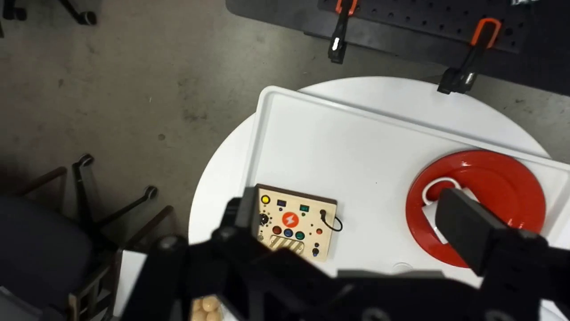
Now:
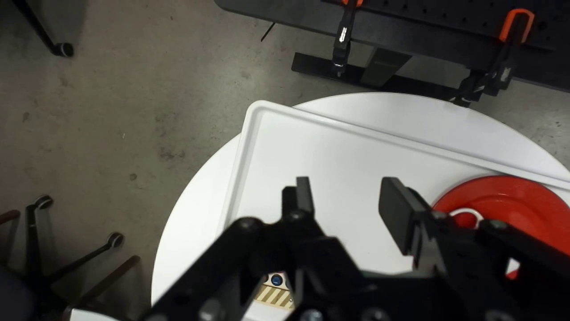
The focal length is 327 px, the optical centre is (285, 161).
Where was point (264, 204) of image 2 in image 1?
[279, 171]
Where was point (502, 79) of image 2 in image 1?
[466, 82]
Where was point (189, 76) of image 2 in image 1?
[207, 41]
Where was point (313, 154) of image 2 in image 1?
[318, 131]
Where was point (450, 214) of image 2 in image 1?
[433, 182]
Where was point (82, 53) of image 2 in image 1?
[104, 20]
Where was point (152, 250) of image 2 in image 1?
[183, 201]
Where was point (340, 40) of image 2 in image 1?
[335, 47]
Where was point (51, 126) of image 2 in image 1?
[84, 92]
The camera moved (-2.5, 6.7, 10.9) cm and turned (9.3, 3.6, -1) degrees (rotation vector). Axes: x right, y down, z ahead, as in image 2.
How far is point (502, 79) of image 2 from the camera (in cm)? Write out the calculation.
Match in image 1: (466, 82)
Lens distortion: small
Without the rotation = (466, 82) rotated by (-9.3, -3.6, 1) degrees = (437, 141)
Parallax in x = 437 − 502 = -65 px
Pixels from centre = 437 − 285 = 152 px
Depth = (focal length × move right − pixels from centre × move ahead) / parallax = (327 × (-2.5) − 152 × 10.9) / (-65) = (-817.5 − 1656.8) / (-65) = -2474.3 / (-65) = 38.1 cm
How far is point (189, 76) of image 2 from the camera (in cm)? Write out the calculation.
Match in image 1: (207, 41)
Lens distortion: small
Without the rotation = (207, 41) rotated by (-9.3, -3.6, 1) degrees = (191, 95)
Parallax in y = 95 − 76 = 19 px
Pixels from centre = 95 − 161 = -66 px
Depth = (focal length × move down − pixels from centre × move ahead) / parallax = (327 × 6.7 − (-66) × 10.9) / 19 = (2190.9 − (-719.4)) / 19 = 2910.3 / 19 = 153.2 cm
